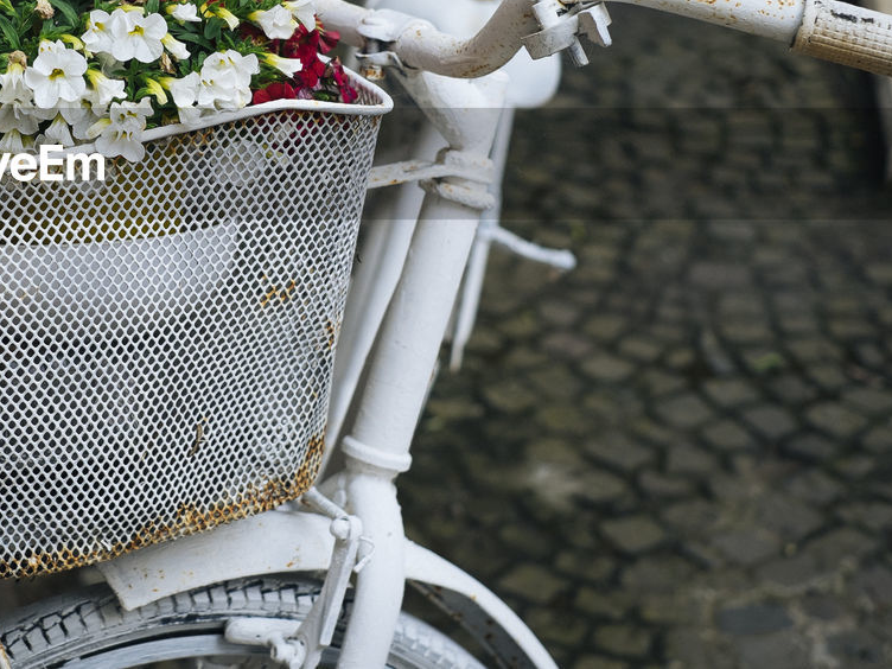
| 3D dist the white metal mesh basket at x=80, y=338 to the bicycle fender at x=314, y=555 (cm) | 28 |
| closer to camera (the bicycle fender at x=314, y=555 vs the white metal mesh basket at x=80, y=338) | white metal mesh basket |
